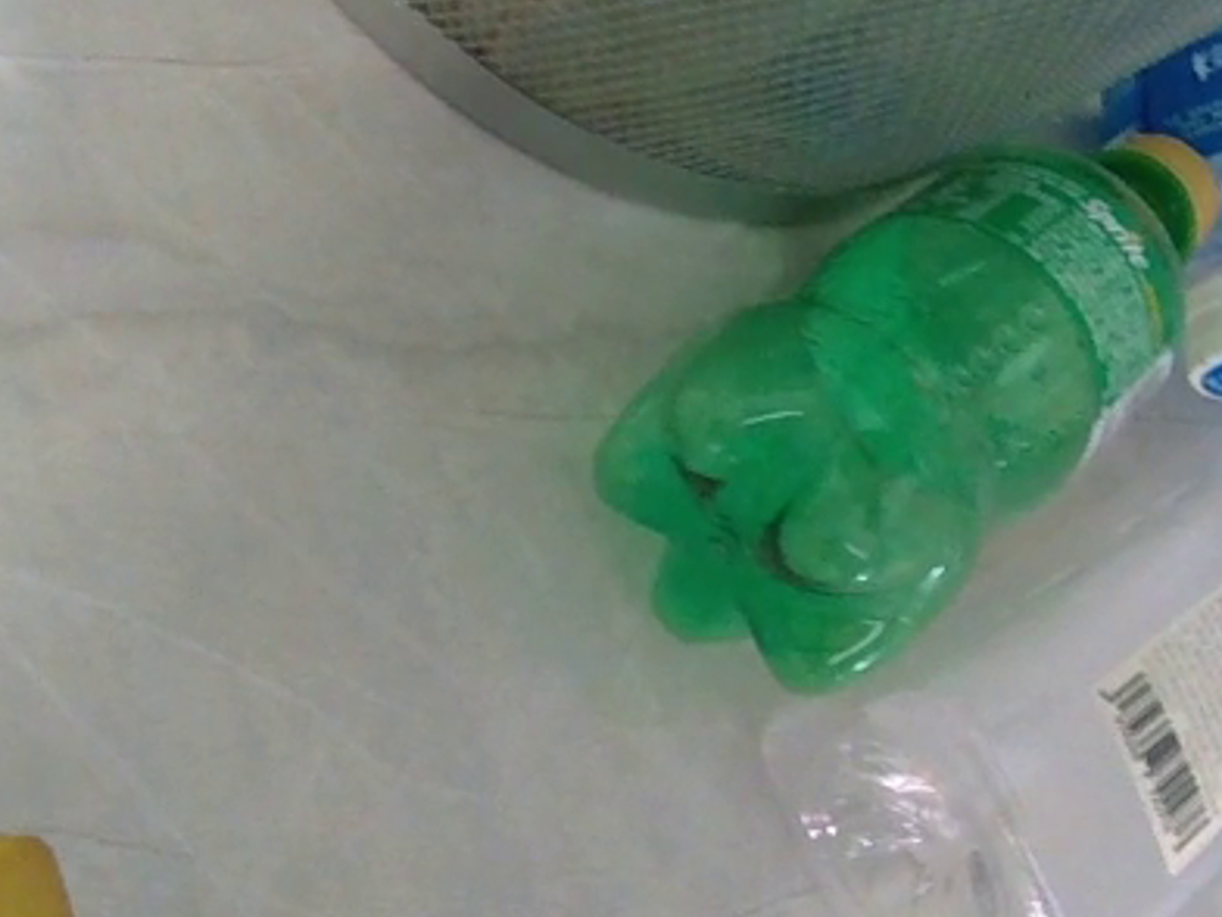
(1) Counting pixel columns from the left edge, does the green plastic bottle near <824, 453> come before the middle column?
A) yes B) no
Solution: B
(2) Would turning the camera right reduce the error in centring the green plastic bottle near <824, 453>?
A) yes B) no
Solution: A
